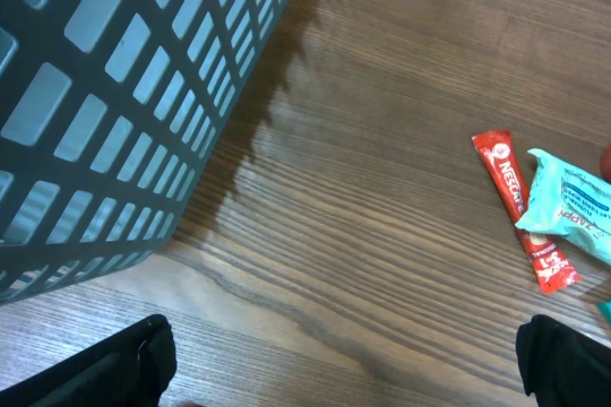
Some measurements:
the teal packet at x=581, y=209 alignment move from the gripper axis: right: 19.0 cm, down: 6.5 cm
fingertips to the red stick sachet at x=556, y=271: 28.5 cm
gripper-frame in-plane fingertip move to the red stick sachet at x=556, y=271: right: 17.7 cm, down: 12.0 cm
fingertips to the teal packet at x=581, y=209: 28.3 cm
